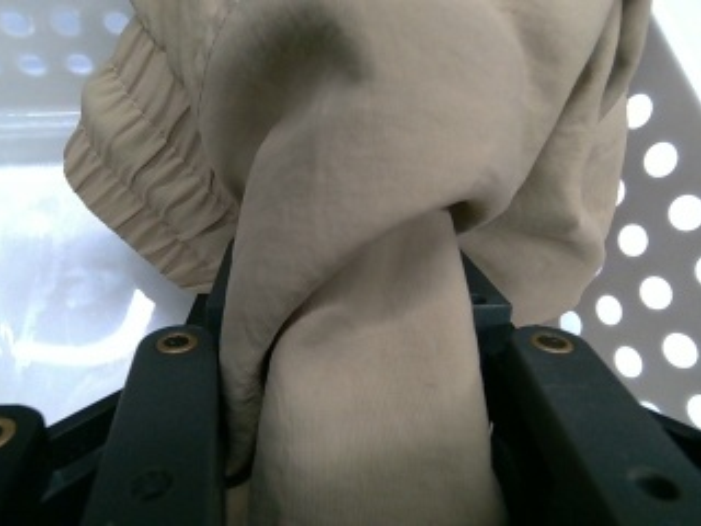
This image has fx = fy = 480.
Is the single beige cloth @ (369,220) out past 4.6 in from the camera? Answer yes or no.

No.

Is the spot at (362,84) out past 1 in from the camera? Answer yes or no.

Yes.

Is the spot at (14,172) out past 10 in from the camera? Answer yes or no.

No.

Is the spot at (9,353) out past 10 in from the camera? Answer yes or no.

No.

Is the spot at (14,47) out past 12 in from the camera? Answer yes or no.

No.

